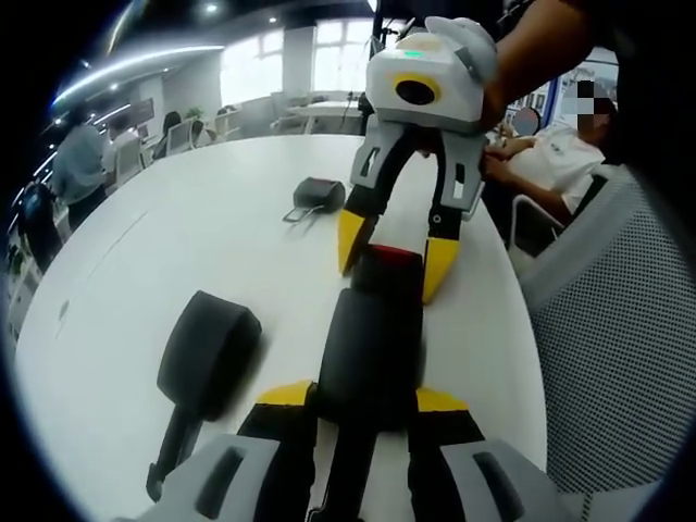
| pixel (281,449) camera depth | 0.055 metres |
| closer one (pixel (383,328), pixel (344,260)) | pixel (383,328) |
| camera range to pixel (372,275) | 0.156 metres |
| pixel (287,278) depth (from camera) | 0.180 metres |
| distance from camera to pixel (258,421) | 0.068 metres |
